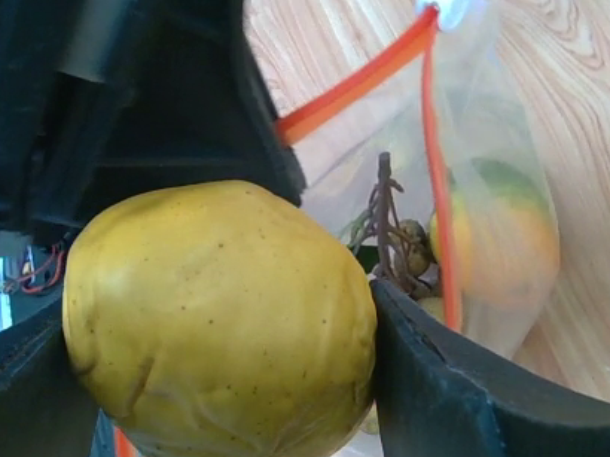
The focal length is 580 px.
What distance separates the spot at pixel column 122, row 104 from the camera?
11.7 centimeters
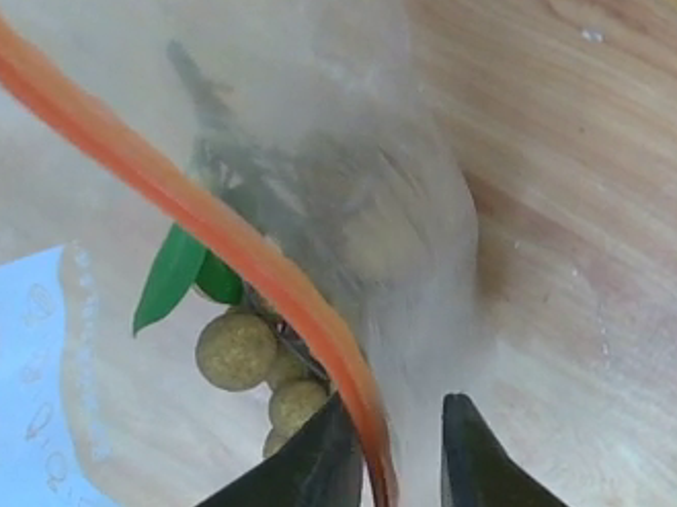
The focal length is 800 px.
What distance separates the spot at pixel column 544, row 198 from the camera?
36.1 centimeters
